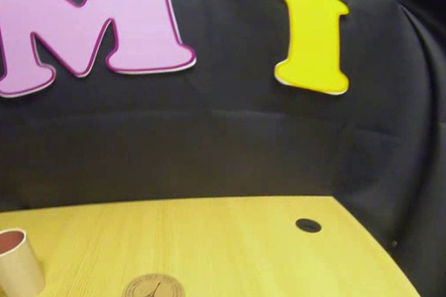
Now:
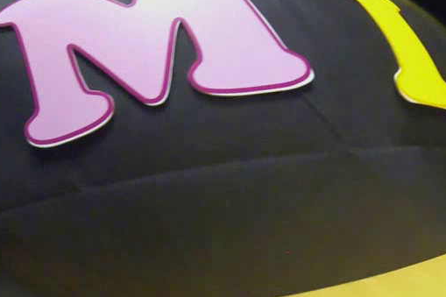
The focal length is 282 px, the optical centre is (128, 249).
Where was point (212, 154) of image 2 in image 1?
[113, 107]
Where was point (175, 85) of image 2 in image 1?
[96, 65]
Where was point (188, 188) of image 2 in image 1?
[96, 126]
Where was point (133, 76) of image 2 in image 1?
[70, 57]
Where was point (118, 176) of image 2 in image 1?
[52, 116]
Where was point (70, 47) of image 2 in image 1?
[32, 34]
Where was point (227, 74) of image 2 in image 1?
[132, 59]
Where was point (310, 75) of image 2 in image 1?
[192, 62]
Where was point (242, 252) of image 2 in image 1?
[128, 168]
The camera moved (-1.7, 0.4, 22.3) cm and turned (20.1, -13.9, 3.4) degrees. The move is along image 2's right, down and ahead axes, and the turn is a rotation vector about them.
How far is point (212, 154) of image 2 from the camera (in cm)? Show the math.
In image 1: (113, 107)
Lens distortion: too large to triangulate
Depth ≈ 29.8 cm
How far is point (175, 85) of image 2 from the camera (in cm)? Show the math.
In image 1: (96, 65)
Lens distortion: too large to triangulate
Depth ≈ 26.4 cm
